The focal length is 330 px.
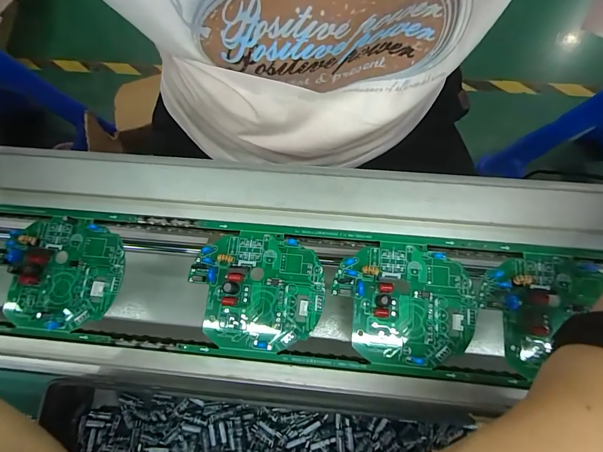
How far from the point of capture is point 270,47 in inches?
8.72

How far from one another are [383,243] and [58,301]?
245 millimetres

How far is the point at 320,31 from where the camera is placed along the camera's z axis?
205 millimetres

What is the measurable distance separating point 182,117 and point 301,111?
19.8 centimetres

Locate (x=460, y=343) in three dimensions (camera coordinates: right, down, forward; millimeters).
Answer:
(108, 80, 224)

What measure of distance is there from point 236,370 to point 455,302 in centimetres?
15.8

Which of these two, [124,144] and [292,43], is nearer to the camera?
[292,43]

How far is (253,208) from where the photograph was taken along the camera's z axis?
0.825 feet

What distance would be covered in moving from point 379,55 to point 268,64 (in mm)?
80

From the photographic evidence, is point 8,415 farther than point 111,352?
No

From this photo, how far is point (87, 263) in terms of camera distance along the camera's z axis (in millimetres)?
252

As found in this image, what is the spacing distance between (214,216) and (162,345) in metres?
0.10

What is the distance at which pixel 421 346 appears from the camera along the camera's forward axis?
22.6 cm

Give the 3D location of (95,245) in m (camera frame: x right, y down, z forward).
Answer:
(-0.158, 0.015, 0.255)

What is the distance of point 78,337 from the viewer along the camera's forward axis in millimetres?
237

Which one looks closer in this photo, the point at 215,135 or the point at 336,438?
the point at 336,438

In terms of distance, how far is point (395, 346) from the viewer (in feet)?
0.74

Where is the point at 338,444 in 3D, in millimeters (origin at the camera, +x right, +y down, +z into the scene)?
(21, 125, 189)

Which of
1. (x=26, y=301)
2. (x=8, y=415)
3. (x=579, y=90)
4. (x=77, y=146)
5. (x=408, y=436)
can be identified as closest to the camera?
(x=8, y=415)

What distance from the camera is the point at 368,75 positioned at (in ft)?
0.84

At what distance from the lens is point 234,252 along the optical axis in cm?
25.0

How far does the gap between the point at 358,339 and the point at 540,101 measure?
4.355 feet

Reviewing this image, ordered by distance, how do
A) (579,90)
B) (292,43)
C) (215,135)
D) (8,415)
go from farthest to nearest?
(579,90) > (215,135) > (292,43) > (8,415)
